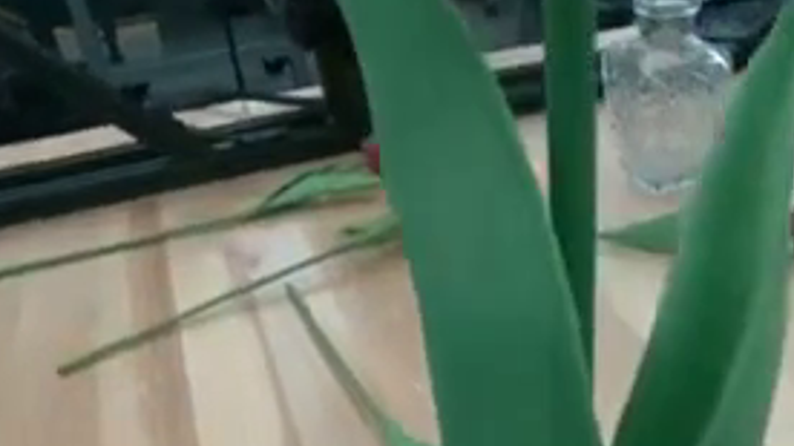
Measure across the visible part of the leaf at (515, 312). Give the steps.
Physical span ≈ 1.5 cm
Endpoints: (424, 332), (570, 301)
Span in the image = √((570 − 424)² + (332 − 301)²) = 149 px
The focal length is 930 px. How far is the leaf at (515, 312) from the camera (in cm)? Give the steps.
Distance from the camera = focal length × physical span ÷ span in the image = 930 × 1.5 ÷ 149 = 9.4 cm
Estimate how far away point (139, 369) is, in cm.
51.7
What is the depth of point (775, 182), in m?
0.10
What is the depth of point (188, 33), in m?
3.17
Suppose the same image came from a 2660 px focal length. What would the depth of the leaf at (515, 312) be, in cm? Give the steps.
Distance from the camera = focal length × physical span ÷ span in the image = 2660 × 1.5 ÷ 149 = 26.8 cm
